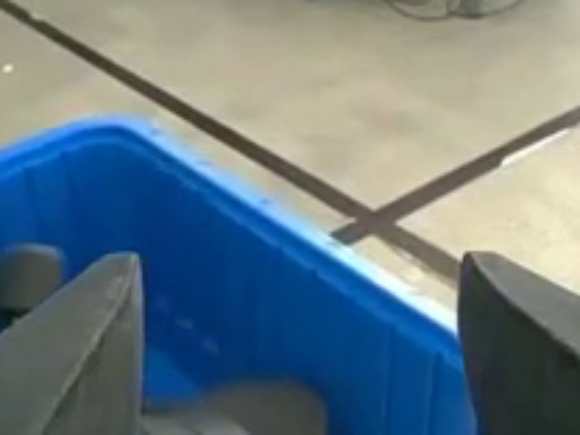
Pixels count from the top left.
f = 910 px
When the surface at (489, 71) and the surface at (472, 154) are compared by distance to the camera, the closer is the surface at (472, 154).
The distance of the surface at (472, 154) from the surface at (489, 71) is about 0.55 m.
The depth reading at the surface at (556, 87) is 2.99 m.
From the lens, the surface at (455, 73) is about 3.09 m away.
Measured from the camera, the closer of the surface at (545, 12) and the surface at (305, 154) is the surface at (305, 154).
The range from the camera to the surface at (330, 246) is 0.55 m.
